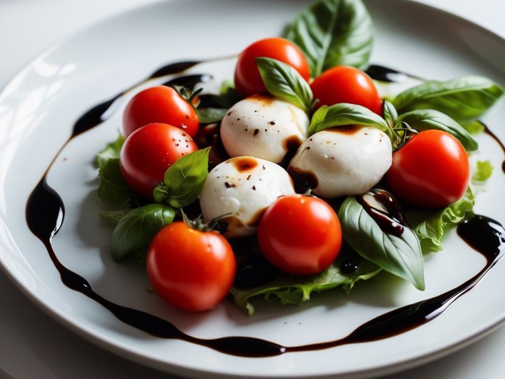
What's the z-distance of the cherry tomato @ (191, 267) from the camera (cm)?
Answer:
47.8 cm from the camera.
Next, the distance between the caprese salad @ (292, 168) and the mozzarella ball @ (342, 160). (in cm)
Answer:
About 2.5 cm, straight-line.
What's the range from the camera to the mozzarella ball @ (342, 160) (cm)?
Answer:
I'd estimate 51.3 cm.
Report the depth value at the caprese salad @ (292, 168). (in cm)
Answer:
Depth: 52.8 cm.
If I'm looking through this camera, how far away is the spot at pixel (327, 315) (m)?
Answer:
0.491 m or so.
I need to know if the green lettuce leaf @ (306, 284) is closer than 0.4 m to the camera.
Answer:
Nope
